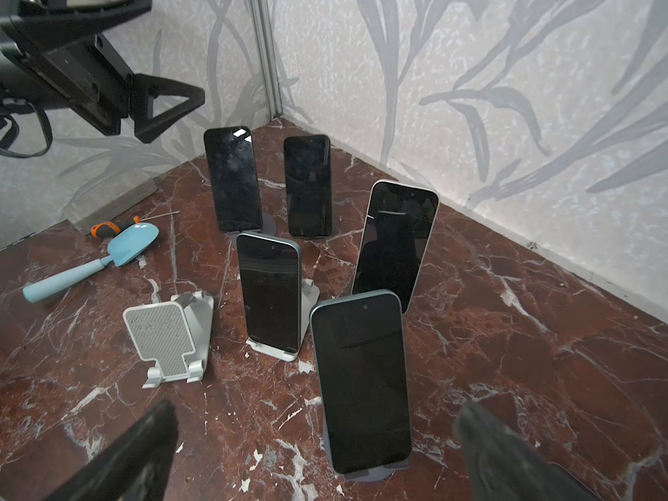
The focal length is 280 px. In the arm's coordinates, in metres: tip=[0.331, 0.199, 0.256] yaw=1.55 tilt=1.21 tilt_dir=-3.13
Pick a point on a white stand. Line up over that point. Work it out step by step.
White stand: pixel (311, 291)
Going straight down, the gripper lands at: (329, 491)
Gap right in the picture ~ -0.017 m
Gap up in the picture ~ 0.215 m
Picture right, in the arm's axes = (cos(yaw), sin(yaw)) = (cos(1.55), sin(1.55)) = (0.021, 1.000)
Picture up, in the arm's axes = (-sin(yaw), cos(yaw)) = (-1.000, 0.021)
Move = gap right * picture right + gap up * picture up = -0.017 * (0.021, 1.000) + 0.215 * (-1.000, 0.021) = (-0.215, -0.012) m
New position = tip + move = (0.331, 0.199) + (-0.215, -0.012) = (0.116, 0.187) m
Length of the move = sqrt((-0.215)**2 + (-0.012)**2) = 0.215 m
Lined up before the move (within 0.02 m)? 0.215 >= 0.02, so no
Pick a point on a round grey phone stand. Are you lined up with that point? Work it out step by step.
Round grey phone stand: pixel (361, 475)
Going straight down, the gripper lands at: (329, 491)
Gap right in the picture ~ 0.029 m
Gap up in the picture ~ 0.006 m
Picture right, in the arm's axes = (cos(yaw), sin(yaw)) = (cos(1.55), sin(1.55)) = (0.021, 1.000)
Picture up, in the arm's axes = (-sin(yaw), cos(yaw)) = (-1.000, 0.021)
Move = gap right * picture right + gap up * picture up = 0.029 * (0.021, 1.000) + 0.006 * (-1.000, 0.021) = (-0.005, 0.029) m
New position = tip + move = (0.331, 0.199) + (-0.005, 0.029) = (0.326, 0.228) m
Length of the move = sqrt((-0.005)**2 + 0.029**2) = 0.029 m
Lined up (within 0.02 m)? 0.029 >= 0.02, so no
